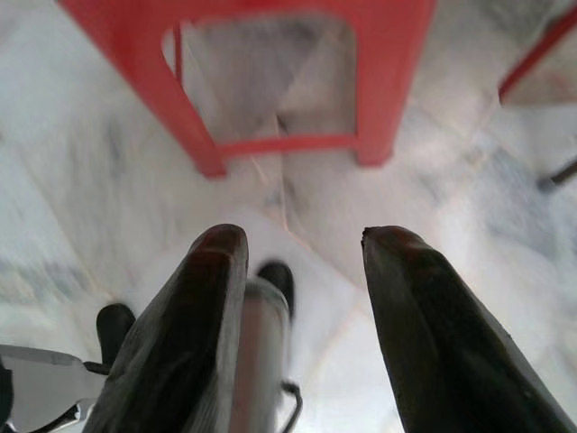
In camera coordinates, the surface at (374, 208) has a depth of 62 centimetres.
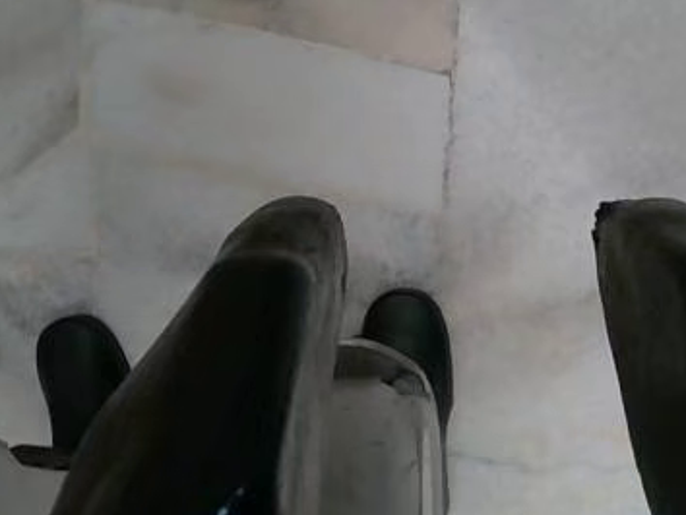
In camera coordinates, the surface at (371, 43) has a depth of 62 centimetres.
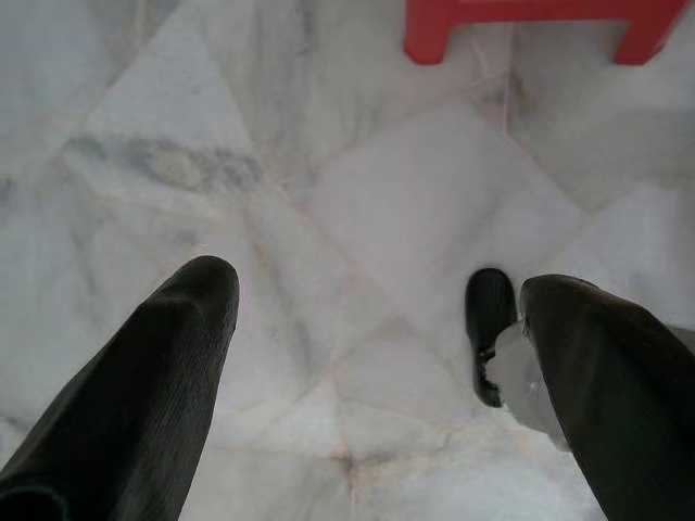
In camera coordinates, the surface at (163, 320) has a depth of 7 centimetres.
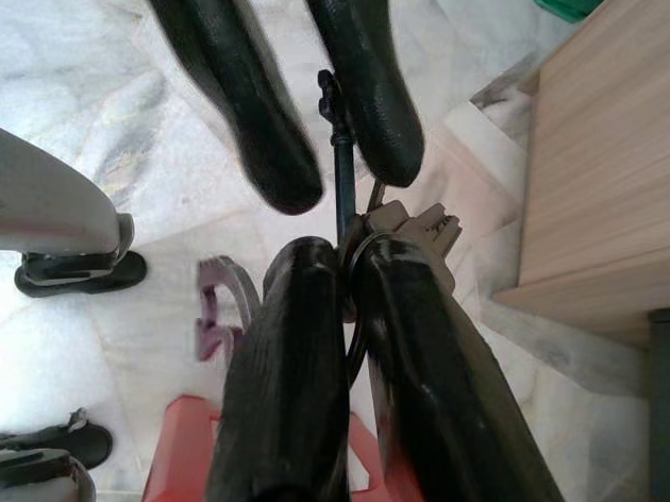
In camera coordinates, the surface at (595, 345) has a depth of 95 centimetres.
